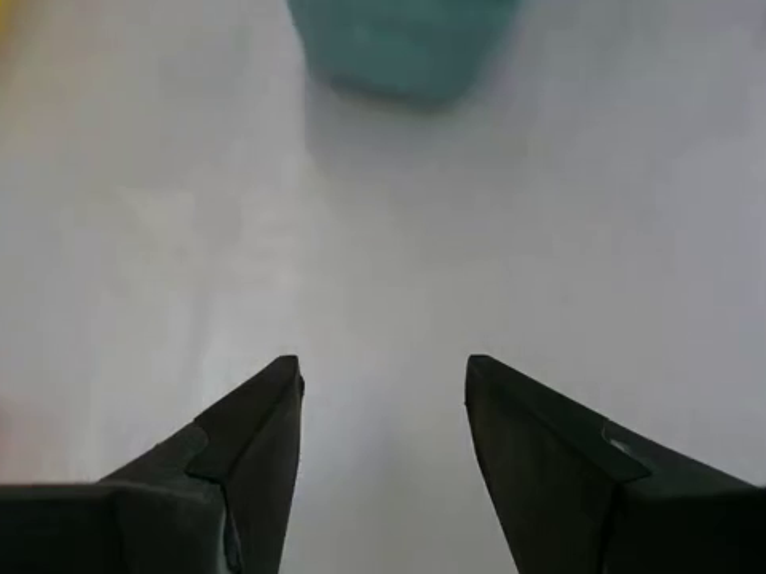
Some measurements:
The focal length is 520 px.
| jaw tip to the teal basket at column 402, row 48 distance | 15 cm |
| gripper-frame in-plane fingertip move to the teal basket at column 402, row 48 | 2 cm to the right, 8 cm up |
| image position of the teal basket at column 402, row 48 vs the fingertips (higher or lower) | higher |
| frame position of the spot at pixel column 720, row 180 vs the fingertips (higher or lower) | higher |
